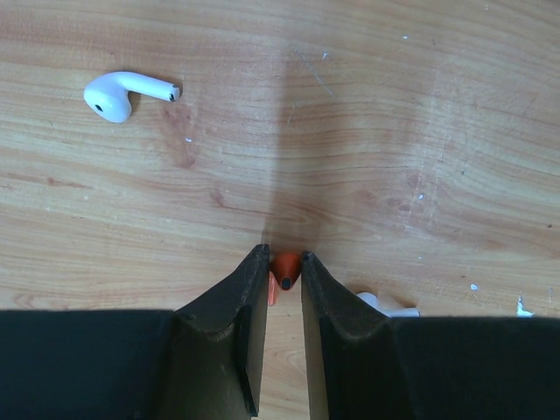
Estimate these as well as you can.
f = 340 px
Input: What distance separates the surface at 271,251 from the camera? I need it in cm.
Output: Depth: 15.3 cm.
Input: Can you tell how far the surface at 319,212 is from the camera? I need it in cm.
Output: I'd say 14.0 cm.
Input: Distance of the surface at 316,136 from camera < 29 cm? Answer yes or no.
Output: Yes
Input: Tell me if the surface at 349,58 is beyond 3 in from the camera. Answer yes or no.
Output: Yes
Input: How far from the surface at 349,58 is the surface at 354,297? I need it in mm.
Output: Estimated: 76 mm.
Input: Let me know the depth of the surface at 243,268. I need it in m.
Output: Somewhere near 0.115 m.
